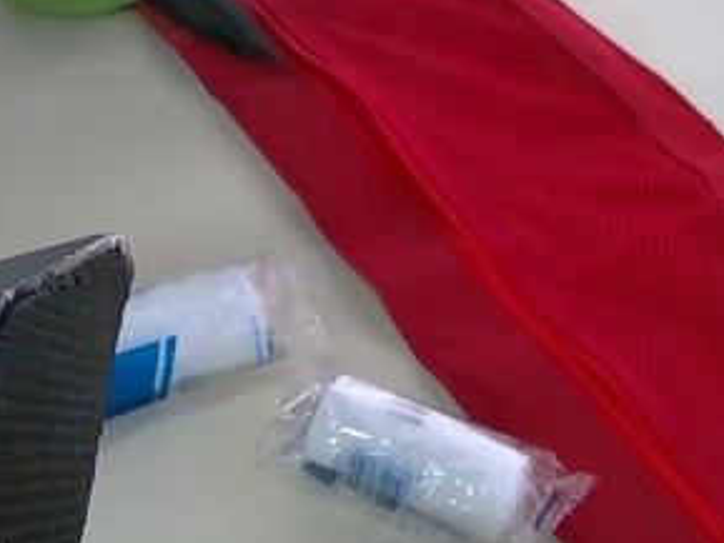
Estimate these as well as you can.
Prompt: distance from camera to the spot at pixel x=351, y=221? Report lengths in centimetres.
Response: 37.5cm.

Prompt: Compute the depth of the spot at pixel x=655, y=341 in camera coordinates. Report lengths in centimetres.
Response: 34.1cm.

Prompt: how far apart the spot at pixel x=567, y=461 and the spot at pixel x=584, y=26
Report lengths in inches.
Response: roughly 9.1in

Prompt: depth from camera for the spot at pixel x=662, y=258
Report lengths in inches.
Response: Depth: 14.5in.

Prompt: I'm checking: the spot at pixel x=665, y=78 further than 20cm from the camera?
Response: yes

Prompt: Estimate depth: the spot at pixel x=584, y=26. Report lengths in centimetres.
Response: It's 45.5cm away.

